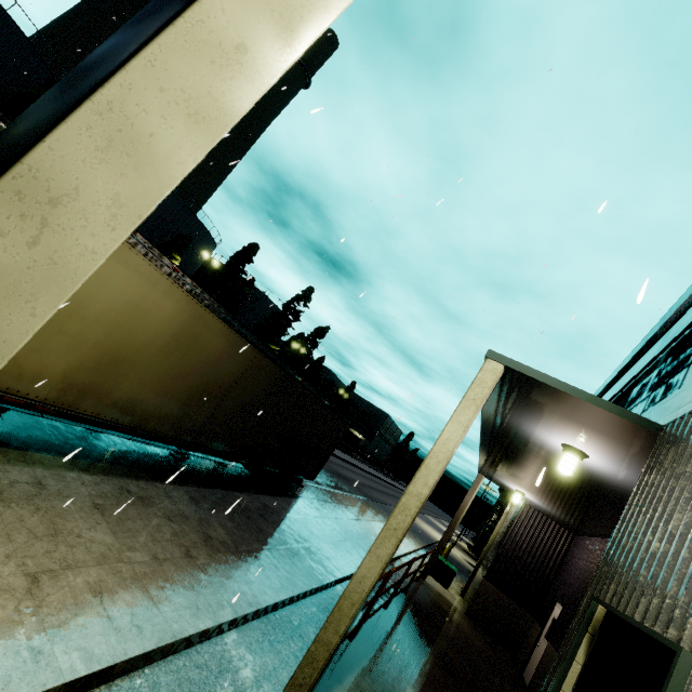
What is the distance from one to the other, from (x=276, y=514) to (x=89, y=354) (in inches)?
288

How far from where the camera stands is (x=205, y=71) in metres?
0.63

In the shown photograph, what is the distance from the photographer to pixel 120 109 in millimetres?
563

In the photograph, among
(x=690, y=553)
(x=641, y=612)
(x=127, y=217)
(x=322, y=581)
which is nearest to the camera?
(x=127, y=217)

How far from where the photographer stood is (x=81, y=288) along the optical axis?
468 centimetres

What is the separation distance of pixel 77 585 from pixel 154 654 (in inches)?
45.4

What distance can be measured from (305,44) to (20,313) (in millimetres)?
775

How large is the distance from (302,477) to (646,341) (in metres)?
11.0

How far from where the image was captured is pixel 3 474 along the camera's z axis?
466 centimetres

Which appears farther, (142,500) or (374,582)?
(142,500)

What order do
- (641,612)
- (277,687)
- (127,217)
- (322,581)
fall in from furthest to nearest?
(322,581)
(277,687)
(641,612)
(127,217)

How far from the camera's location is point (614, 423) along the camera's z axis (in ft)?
13.8

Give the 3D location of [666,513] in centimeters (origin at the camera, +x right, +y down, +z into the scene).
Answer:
(254, 133, 275)

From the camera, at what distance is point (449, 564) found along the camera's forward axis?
16.9m

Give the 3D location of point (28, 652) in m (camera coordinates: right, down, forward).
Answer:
(-2.74, 2.65, 2.99)

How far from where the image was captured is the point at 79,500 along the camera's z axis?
518cm

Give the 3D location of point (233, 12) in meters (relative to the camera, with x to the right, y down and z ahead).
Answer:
(-0.20, -0.60, 0.63)

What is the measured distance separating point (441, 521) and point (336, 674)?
7701 centimetres

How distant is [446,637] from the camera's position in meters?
9.67

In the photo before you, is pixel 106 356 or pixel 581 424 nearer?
pixel 581 424

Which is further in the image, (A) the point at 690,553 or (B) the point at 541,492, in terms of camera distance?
(B) the point at 541,492

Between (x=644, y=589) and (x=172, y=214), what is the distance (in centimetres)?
4677

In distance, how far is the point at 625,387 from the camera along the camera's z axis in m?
7.19
